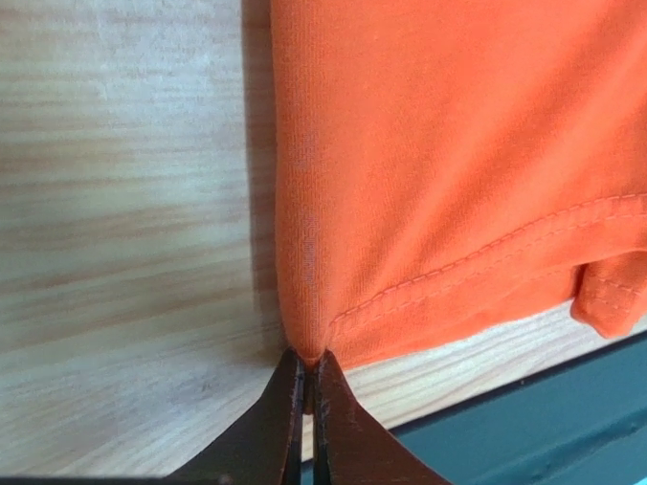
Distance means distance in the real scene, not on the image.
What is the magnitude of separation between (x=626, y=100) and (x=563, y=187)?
2.8 cm

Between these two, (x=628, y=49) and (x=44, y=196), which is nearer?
(x=44, y=196)

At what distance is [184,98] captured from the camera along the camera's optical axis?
0.106 metres

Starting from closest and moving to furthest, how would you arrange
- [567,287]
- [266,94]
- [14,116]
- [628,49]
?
[14,116], [266,94], [628,49], [567,287]

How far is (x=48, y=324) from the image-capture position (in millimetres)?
113

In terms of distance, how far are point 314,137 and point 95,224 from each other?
4.3 cm

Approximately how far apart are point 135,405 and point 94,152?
59mm

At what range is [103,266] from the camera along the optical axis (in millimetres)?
113

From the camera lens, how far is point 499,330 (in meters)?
0.195

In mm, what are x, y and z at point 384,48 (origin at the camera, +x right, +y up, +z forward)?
(11, 37, 120)

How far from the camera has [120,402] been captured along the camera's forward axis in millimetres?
130

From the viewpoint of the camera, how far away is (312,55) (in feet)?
0.369

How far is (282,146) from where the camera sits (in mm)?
120

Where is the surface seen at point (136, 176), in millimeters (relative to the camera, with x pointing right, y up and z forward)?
(-33, 11, 108)

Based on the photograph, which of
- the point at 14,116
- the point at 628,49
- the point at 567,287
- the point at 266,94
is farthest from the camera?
the point at 567,287

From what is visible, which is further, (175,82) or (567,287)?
(567,287)

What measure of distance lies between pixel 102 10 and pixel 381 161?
0.062m

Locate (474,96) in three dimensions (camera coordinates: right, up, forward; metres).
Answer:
(0.033, 0.032, 0.138)

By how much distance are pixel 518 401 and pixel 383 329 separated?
93mm

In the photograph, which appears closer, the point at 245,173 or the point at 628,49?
the point at 245,173

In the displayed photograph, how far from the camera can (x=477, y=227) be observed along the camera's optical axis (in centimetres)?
15.7

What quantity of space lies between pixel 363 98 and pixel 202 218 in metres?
0.039

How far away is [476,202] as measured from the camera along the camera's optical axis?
0.502 feet
